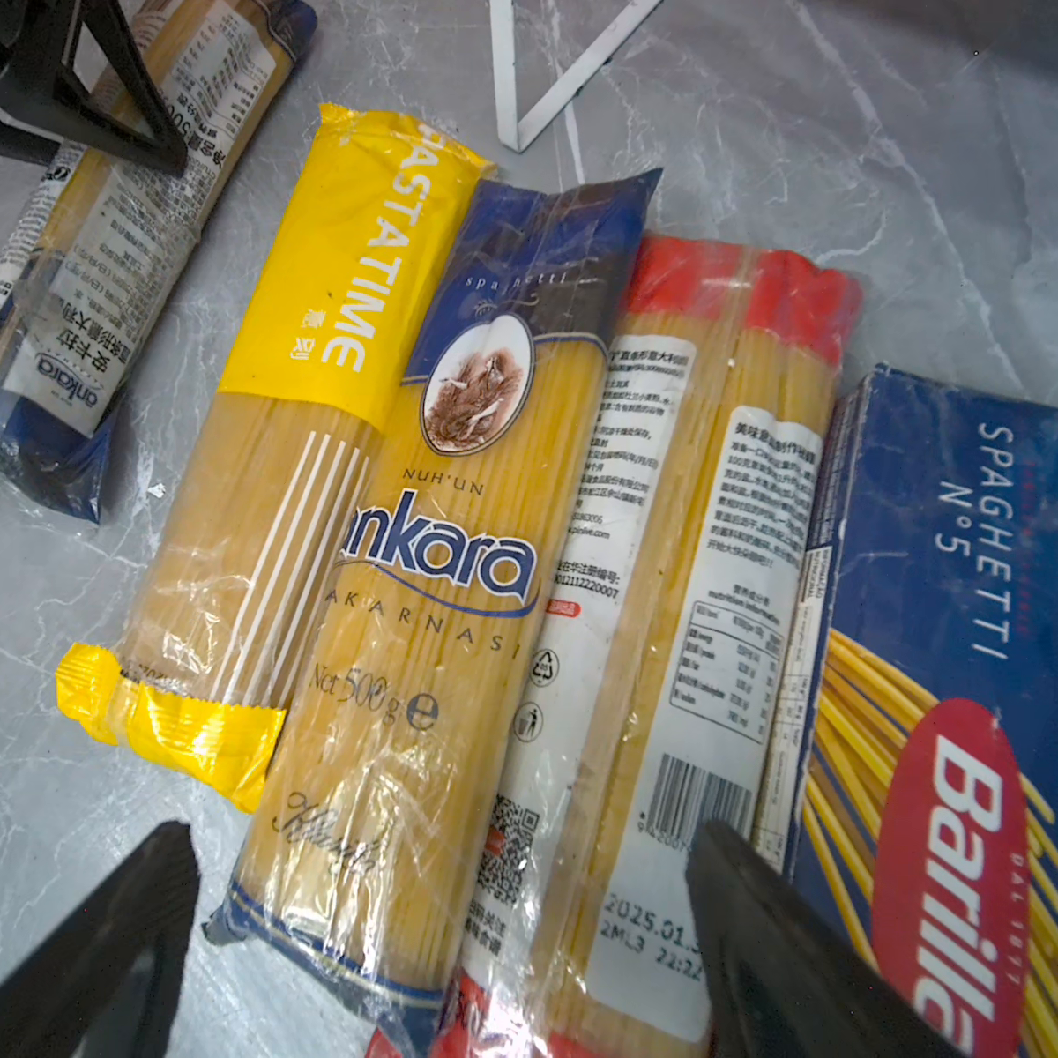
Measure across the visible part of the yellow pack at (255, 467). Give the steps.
Physical size ≈ 26.0 cm
Endpoints: (149, 759), (385, 113)
Apparent size = sqrt((385 - 149)^2 + (759 - 113)^2) = 688 px
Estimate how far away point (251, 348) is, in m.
0.232
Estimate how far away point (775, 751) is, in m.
0.167
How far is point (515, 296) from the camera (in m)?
0.216
